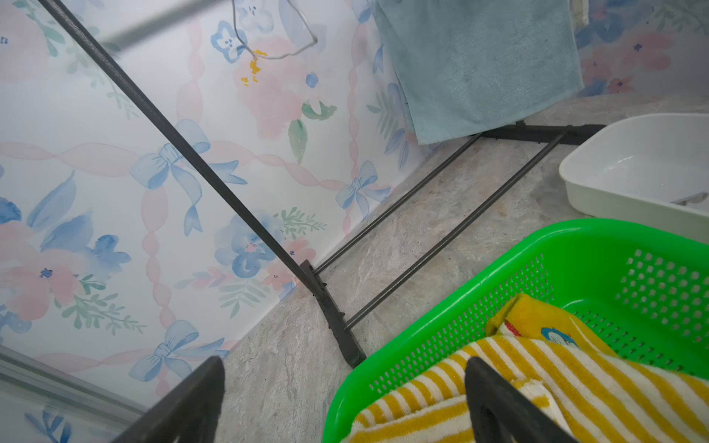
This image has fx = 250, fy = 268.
By how much should the gripper move forward to bring its tips level with the yellow-and-white striped towel located at <621, 400>? 0.043 m ahead.
whats the distance gripper tips -> the green plastic basket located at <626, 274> 0.328 m away.
I'm aiming for the yellow-and-white striped towel located at <621, 400>: left or right from here? That's right.
Vertically, in the gripper's view, how far is the yellow-and-white striped towel located at <621, 400> from the jaws' center line? Roughly 0.097 m down.
